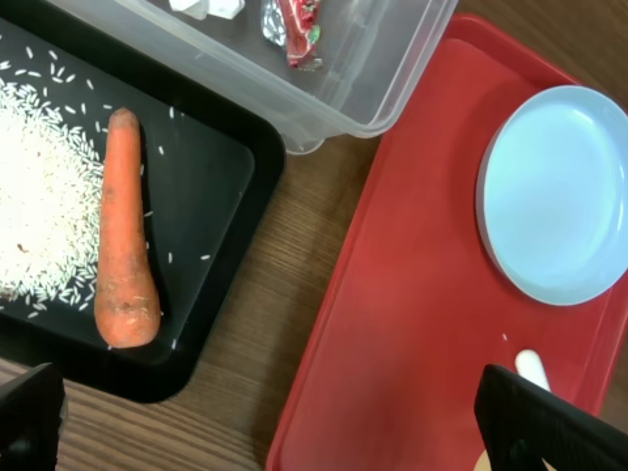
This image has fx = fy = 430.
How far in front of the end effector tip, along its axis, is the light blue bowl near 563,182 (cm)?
29.0cm
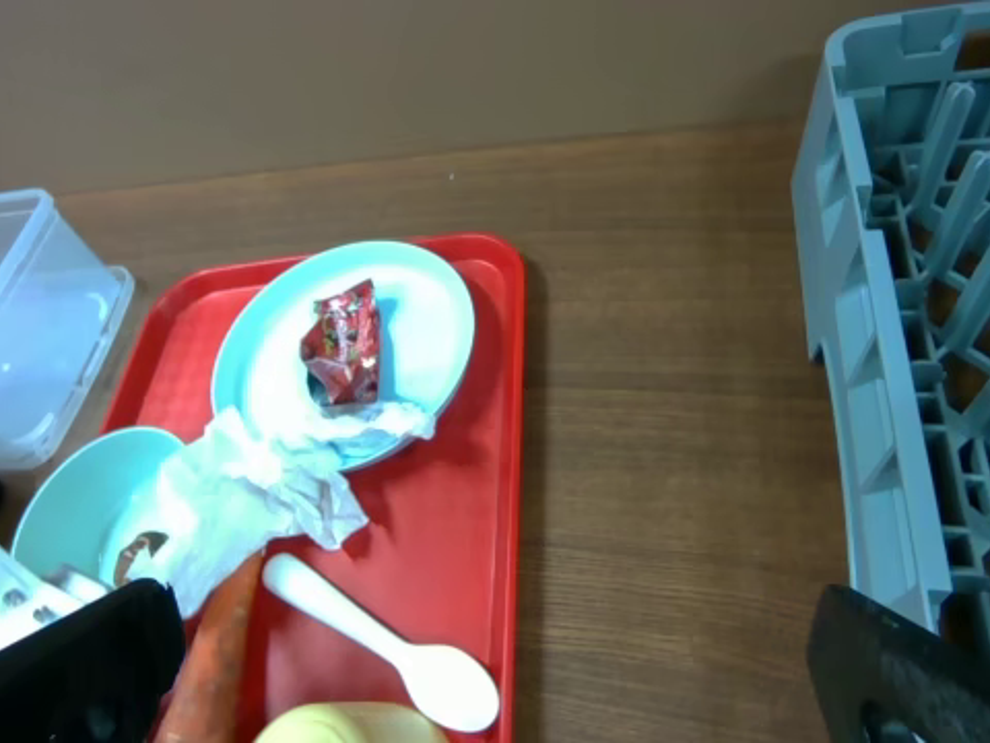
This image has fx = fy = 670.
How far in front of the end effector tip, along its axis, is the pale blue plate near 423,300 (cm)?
36.6cm
